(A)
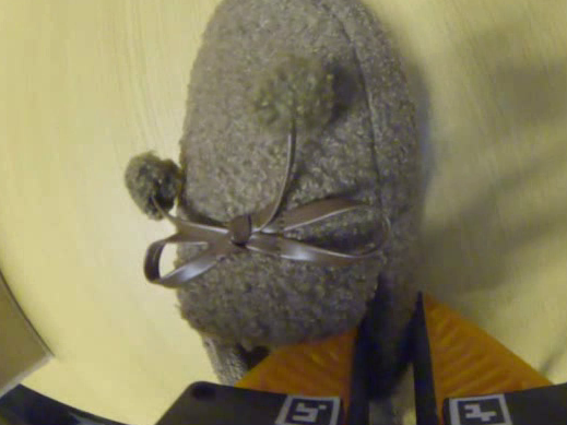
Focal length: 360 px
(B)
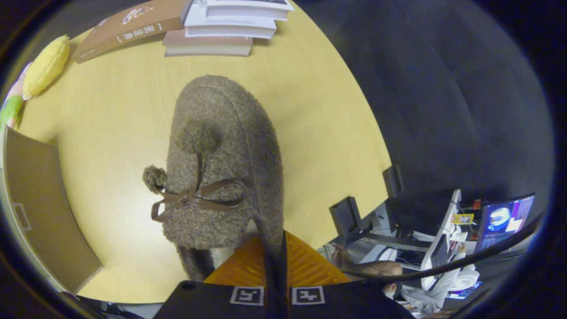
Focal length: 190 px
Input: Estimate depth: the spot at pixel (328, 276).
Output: The spot at pixel (328, 276) sits about 3.0 in away.
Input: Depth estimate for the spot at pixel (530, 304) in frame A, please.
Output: 5.8 in or so.
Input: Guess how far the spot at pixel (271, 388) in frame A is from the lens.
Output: Close to 3.4 in.
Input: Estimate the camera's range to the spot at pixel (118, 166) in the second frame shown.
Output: Close to 8.4 in.
